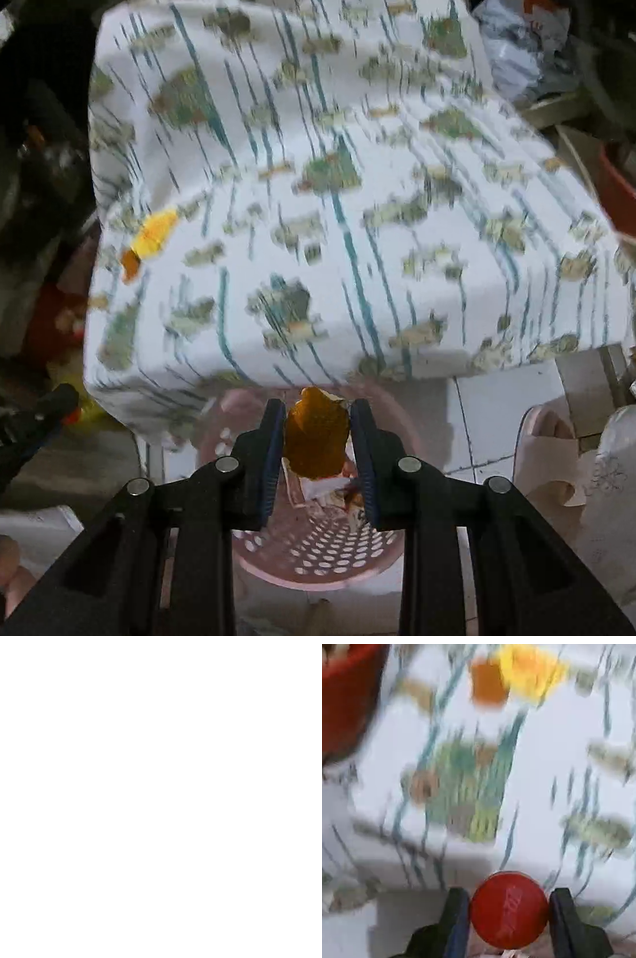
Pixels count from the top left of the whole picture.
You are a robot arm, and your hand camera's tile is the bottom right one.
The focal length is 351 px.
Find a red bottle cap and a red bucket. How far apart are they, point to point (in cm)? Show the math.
Red bottle cap: at (509, 918), depth ≈ 12.1 cm
Red bucket: at (325, 674), depth ≈ 33.5 cm
Gap across the image ≈ 28.0 cm
Depth gap = 33.5 − 12.1 = 21.4 cm
Straight-line distance = √(gap across the image² + depth gap²) = √(28.0² + 21.4²) = 35.2 cm
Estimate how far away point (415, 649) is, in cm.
24.2
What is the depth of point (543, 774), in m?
0.238
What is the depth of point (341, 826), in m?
0.201
